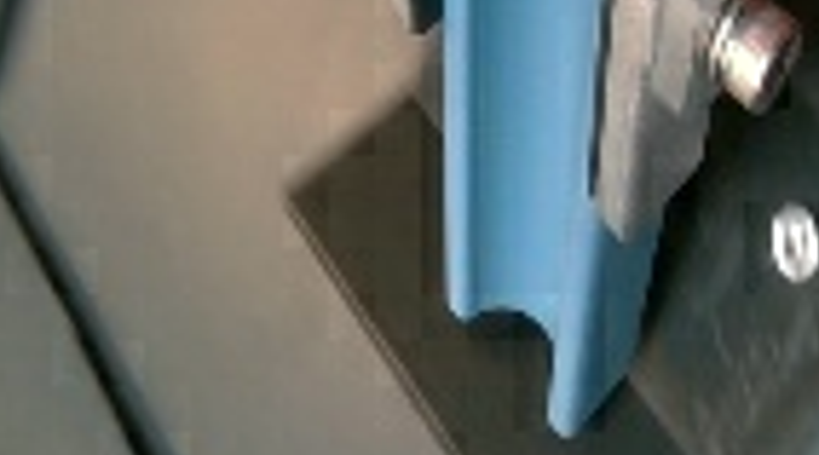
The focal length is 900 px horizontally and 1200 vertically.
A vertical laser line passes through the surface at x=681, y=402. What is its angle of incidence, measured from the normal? 1 degree.
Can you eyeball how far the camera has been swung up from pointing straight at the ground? 38 degrees.
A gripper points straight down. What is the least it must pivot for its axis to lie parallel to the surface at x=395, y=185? 40 degrees.
